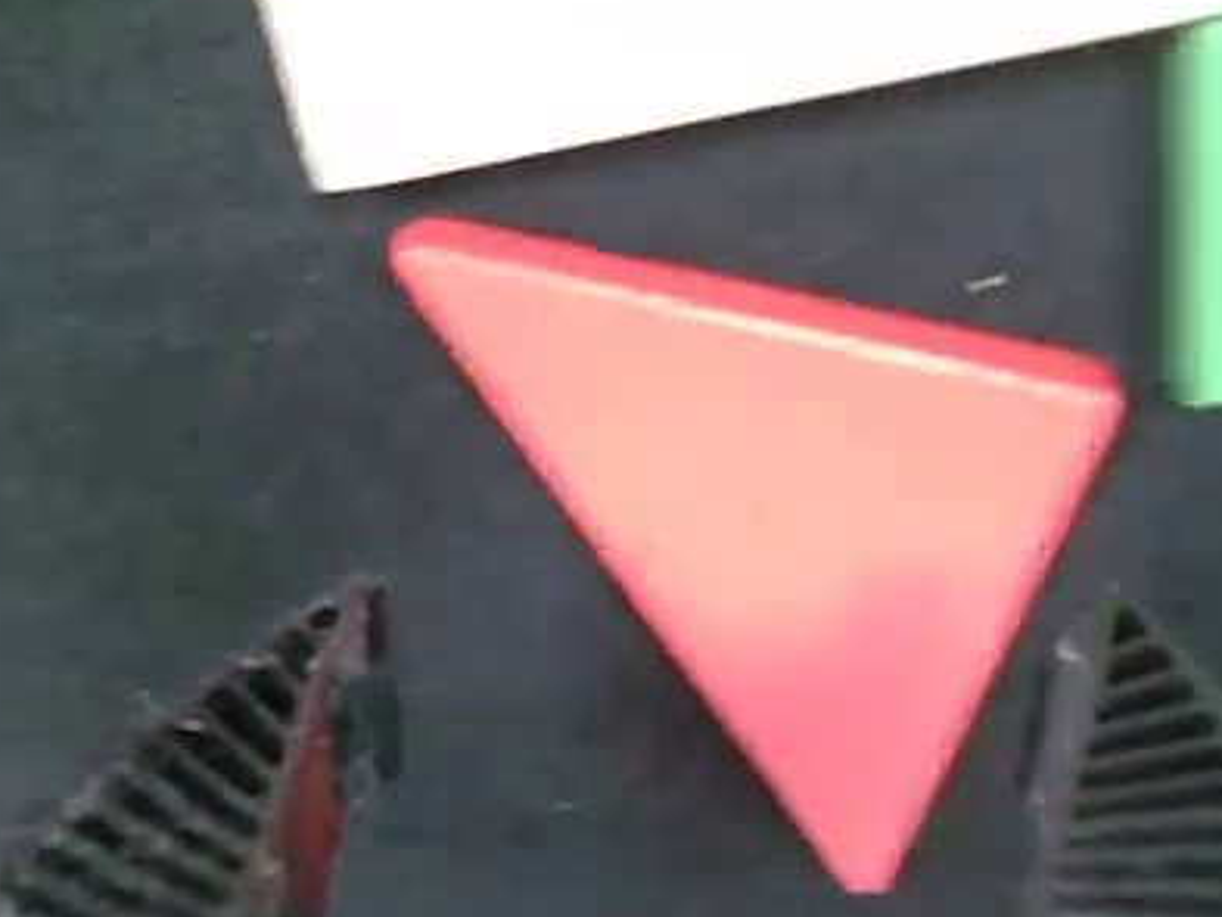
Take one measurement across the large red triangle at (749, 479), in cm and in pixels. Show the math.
True size: about 4.5 cm
Opposite edges: (613, 580), (955, 327)
Size in pixels = sqrt((955 - 613)^2 + (580 - 327)^2) = 425 px
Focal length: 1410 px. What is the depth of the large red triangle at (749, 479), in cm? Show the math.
Depth = focal length * true size / size in pixels = 1410 * 4.5 / 425 = 14.9 cm
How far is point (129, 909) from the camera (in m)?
0.092
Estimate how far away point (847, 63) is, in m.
0.127
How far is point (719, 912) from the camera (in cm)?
18.8
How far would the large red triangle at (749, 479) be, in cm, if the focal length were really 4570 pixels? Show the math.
Depth = focal length * true size / size in pixels = 4570 * 4.5 / 425 = 48.4 cm
